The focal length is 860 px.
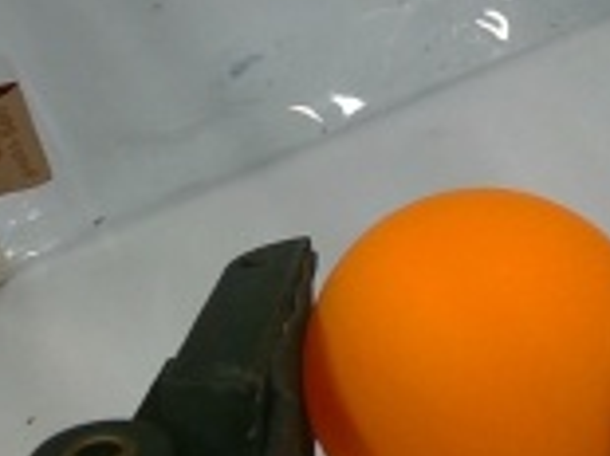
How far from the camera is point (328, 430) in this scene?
3.15 inches

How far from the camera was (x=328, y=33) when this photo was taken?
0.850 feet

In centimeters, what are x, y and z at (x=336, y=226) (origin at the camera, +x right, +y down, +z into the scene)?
(0.9, 0.0, 22.1)

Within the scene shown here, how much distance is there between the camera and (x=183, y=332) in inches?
8.16

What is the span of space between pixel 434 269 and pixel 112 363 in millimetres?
144

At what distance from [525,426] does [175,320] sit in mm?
150

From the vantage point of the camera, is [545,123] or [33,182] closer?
[33,182]

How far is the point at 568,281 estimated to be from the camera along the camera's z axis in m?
0.072

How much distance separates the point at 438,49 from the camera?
0.253m

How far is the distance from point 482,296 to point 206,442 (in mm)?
26

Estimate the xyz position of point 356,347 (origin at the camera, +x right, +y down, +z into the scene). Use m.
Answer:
(0.005, 0.011, 0.076)

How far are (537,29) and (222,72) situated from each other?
0.095m

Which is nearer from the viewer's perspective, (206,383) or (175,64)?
(206,383)

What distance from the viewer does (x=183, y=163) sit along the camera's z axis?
235mm

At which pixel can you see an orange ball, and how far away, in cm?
(486, 367), 6.8 cm

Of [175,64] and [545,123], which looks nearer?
[545,123]

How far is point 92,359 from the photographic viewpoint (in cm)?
20.5

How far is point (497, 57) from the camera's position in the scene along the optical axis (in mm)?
250
